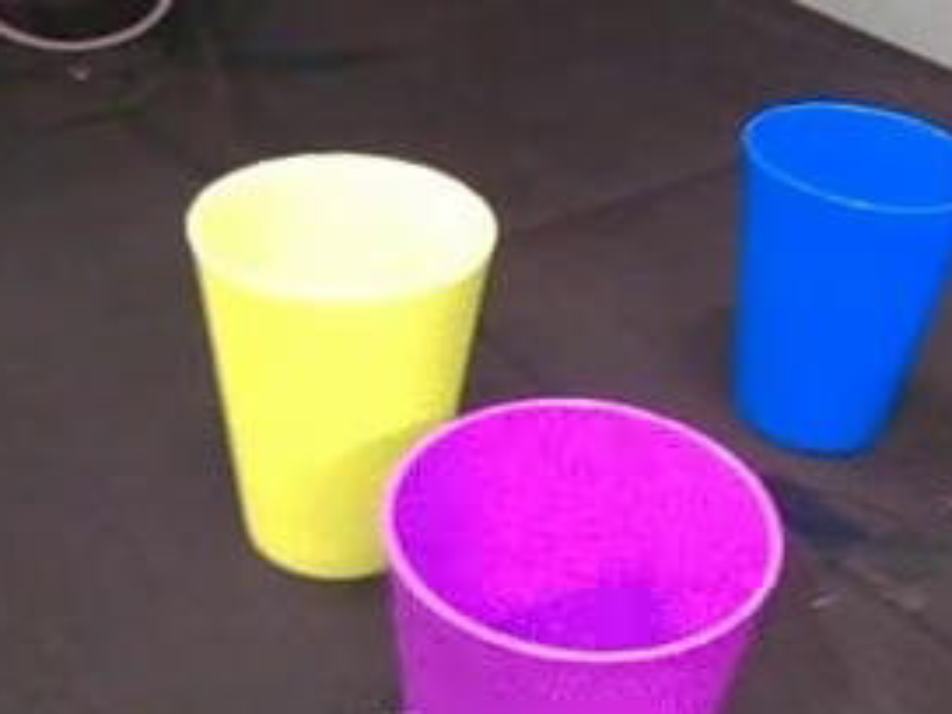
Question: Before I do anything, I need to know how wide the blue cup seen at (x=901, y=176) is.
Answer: 5.2 cm

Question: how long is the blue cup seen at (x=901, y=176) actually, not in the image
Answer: 9.4 cm

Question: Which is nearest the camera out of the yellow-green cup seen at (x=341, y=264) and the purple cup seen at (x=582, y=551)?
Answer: the purple cup

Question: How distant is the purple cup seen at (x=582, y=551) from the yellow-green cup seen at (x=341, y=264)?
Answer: 10.3 cm

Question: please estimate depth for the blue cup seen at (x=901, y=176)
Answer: 38.3 cm

